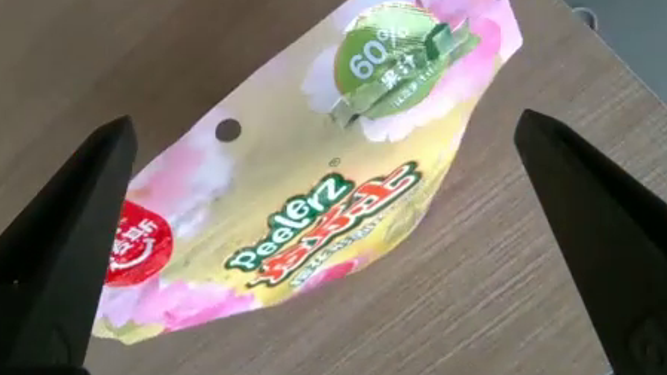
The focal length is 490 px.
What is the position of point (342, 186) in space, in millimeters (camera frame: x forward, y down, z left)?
(166, -1, -2)

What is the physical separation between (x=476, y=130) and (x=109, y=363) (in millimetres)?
309

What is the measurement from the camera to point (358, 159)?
0.160 m

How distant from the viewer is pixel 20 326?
65 millimetres

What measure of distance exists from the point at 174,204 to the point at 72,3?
0.961 ft

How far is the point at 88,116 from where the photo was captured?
1.143 ft

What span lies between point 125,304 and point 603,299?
139 mm

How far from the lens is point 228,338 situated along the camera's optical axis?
13.58 inches

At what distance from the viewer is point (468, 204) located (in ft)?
1.094

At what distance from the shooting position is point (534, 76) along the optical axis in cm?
33.1

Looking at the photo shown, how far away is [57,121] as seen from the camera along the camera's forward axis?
34.9 cm

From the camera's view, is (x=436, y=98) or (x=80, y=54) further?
(x=80, y=54)

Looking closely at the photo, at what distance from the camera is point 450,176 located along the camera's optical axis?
13.11 inches

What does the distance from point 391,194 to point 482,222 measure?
16.4 cm

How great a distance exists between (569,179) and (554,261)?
0.248 metres

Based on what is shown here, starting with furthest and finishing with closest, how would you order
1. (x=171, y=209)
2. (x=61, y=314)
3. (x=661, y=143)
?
(x=661, y=143) → (x=171, y=209) → (x=61, y=314)

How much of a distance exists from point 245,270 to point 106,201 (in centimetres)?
8.5

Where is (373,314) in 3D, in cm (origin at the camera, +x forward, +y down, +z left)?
(33.9, 8.5, -2.6)

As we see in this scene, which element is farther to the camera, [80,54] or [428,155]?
[80,54]

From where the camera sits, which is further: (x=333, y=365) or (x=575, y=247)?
(x=333, y=365)

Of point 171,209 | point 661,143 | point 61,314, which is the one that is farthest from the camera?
point 661,143

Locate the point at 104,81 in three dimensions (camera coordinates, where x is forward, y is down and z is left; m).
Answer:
(0.347, -0.081, 0.174)

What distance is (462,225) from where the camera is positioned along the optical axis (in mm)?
334
